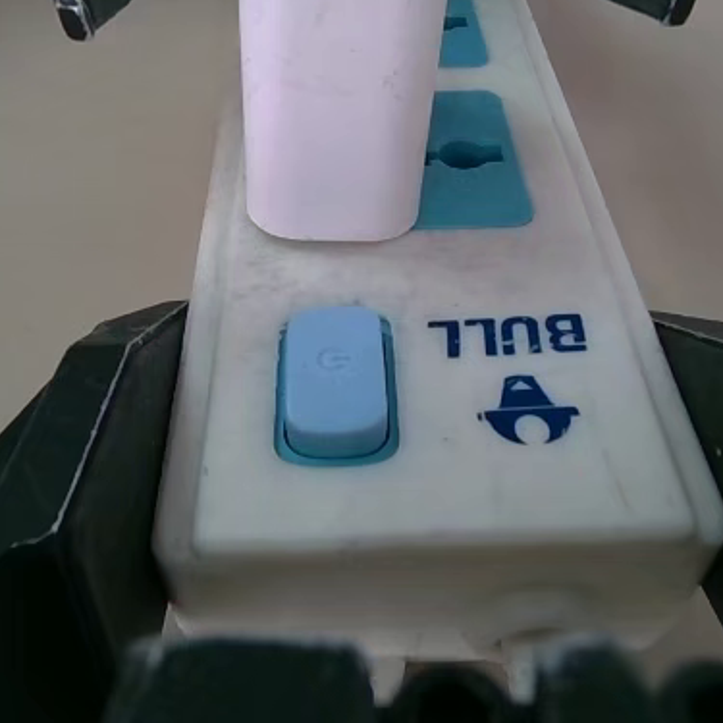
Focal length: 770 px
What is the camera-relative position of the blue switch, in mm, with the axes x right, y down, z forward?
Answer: (-2, 13, 80)
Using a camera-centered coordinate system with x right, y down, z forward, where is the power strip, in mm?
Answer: (18, 23, 73)
